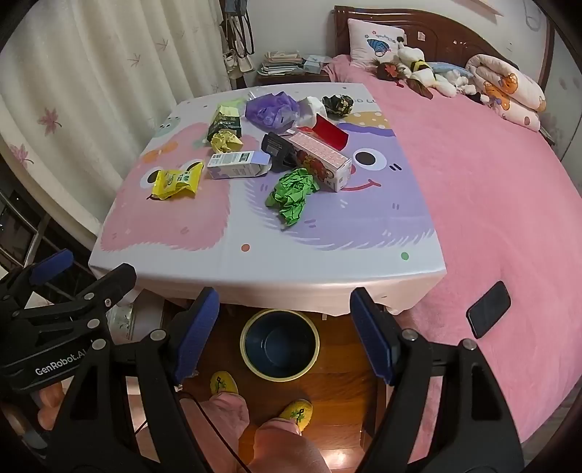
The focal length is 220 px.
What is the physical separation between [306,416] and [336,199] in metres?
0.804

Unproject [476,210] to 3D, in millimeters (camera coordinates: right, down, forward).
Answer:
(525, -47, 462)

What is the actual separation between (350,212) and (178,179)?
1.089ft

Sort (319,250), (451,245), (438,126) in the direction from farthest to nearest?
(438,126) → (451,245) → (319,250)

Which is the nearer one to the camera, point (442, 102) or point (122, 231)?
point (122, 231)

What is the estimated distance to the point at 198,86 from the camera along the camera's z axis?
856 mm

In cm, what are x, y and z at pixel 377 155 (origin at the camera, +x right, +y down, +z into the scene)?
(17.6, -14.2, 40.5)

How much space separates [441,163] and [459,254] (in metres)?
0.327

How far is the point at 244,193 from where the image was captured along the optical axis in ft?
1.325

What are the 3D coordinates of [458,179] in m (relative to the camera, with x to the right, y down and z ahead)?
(0.519, -0.146, 0.532)

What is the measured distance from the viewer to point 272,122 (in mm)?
465

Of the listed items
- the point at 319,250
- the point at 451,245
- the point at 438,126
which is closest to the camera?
the point at 319,250

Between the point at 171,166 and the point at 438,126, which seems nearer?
the point at 171,166

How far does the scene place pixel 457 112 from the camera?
798mm

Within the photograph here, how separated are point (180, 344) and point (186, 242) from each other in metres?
0.313

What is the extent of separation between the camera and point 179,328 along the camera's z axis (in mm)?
86

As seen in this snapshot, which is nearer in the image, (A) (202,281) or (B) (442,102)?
(A) (202,281)

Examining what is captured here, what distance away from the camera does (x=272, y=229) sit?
35.0cm

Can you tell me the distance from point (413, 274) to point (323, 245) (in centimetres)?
13.6

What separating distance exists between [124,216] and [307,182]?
40.6cm

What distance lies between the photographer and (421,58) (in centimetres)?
98.2

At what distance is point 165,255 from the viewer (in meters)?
0.350

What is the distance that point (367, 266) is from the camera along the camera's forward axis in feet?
0.940
